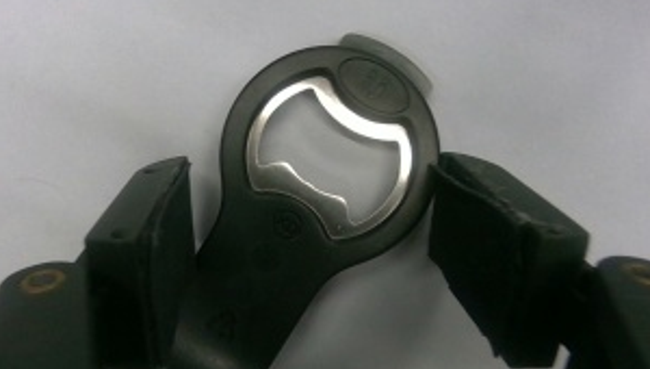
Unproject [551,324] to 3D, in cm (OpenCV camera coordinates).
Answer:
(3.3, 2.1, 7.2)

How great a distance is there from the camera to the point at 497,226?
74mm

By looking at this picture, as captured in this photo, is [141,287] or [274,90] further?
[274,90]

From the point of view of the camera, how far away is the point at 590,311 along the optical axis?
67mm

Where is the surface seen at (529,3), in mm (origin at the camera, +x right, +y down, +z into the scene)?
(43, -38, 106)

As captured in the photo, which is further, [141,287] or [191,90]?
[191,90]

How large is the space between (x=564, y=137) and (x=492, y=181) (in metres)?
0.04

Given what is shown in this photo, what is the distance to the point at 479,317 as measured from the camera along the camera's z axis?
80mm

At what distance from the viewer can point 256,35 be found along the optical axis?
0.345 ft

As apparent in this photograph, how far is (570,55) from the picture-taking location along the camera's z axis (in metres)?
0.11

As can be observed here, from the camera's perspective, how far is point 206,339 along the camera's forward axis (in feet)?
0.32

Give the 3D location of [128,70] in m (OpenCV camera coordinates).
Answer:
(-0.045, -0.026, 0.105)

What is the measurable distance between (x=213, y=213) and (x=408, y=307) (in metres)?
0.05

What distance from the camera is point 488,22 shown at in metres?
0.11

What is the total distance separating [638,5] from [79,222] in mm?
132

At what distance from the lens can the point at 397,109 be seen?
0.10 m

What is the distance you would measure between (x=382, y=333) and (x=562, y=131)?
59 mm

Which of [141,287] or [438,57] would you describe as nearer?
[141,287]

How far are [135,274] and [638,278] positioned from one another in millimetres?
69

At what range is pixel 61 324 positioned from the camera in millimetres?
56

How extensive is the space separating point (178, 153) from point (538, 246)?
7.6cm
